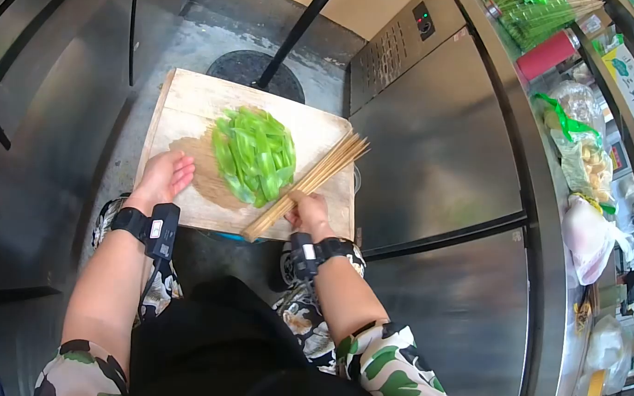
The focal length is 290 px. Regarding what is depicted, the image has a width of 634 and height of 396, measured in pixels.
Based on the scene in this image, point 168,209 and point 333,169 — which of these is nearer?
point 168,209

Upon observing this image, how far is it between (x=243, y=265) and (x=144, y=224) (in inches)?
23.42

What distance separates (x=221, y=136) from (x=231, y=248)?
1.378 feet

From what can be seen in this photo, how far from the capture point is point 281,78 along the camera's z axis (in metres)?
1.11

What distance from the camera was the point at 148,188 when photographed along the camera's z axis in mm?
337

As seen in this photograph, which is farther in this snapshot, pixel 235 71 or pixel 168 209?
pixel 235 71

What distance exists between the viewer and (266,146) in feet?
1.85

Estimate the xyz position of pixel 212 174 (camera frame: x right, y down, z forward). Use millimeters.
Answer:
(-203, -44, 528)

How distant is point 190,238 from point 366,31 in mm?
1138

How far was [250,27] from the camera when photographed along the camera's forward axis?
1.11 m

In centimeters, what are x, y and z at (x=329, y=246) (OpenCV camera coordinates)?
(2.1, 7.8, 45.1)

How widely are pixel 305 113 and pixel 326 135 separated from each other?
7.5 centimetres

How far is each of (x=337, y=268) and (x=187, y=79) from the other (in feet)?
1.63

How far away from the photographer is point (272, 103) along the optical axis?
0.65 m

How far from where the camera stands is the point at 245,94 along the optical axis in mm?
610

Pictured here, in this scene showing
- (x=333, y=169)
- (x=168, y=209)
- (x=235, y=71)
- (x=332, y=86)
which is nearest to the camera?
(x=168, y=209)

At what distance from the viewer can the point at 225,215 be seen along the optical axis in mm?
523

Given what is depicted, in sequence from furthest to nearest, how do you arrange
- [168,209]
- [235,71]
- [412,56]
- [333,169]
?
[235,71] → [412,56] → [333,169] → [168,209]

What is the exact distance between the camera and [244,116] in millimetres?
571

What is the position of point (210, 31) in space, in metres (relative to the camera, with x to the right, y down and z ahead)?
(-0.460, -0.720, 1.022)

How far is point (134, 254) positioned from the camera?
280mm

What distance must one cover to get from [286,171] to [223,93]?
0.739 ft
